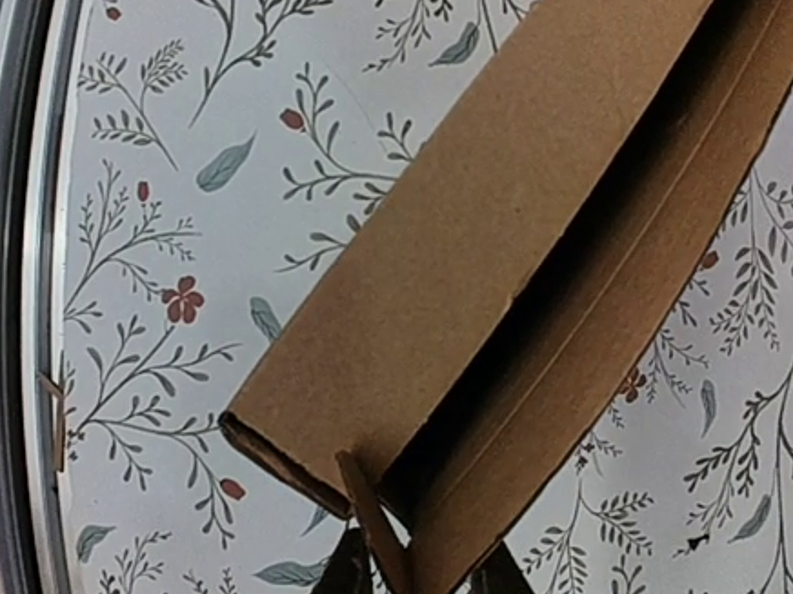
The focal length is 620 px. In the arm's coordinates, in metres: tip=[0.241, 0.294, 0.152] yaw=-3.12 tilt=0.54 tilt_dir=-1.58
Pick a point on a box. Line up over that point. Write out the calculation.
Box: at (484, 316)
Where the gripper would land: (419, 552)
Error right in the picture ~ 0.013 m
Error up in the picture ~ 0.039 m
Picture right, in the arm's axes = (cos(yaw), sin(yaw)) = (cos(-3.12), sin(-3.12)) = (-1.000, -0.022)
Picture up, in the arm's axes = (-sin(yaw), cos(yaw)) = (0.022, -1.000)
Move = error right * picture right + error up * picture up = 0.013 * (-1.000, -0.022) + 0.039 * (0.022, -1.000) = (-0.012, -0.039) m
Target = tip + move = (0.241, 0.294) + (-0.012, -0.039) = (0.229, 0.255) m
Length of the move = sqrt((-0.012)**2 + (-0.039)**2) = 0.041 m
Lined up already (within 0.02 m)? 0.041 >= 0.02, so no
